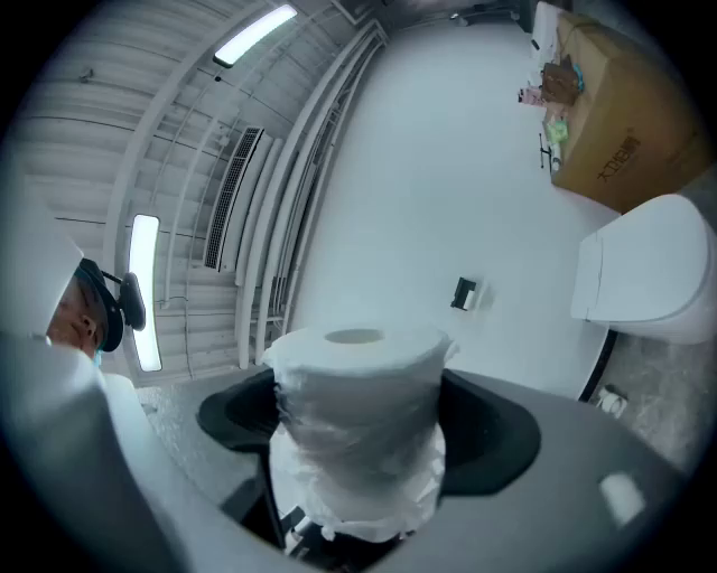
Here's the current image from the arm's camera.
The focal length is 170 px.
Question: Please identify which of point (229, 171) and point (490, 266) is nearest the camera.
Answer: point (490, 266)

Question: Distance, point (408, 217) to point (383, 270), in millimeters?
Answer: ~447mm

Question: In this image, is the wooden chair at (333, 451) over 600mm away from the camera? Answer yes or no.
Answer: not in this picture

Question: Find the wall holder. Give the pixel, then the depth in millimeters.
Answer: (466, 292), 936mm

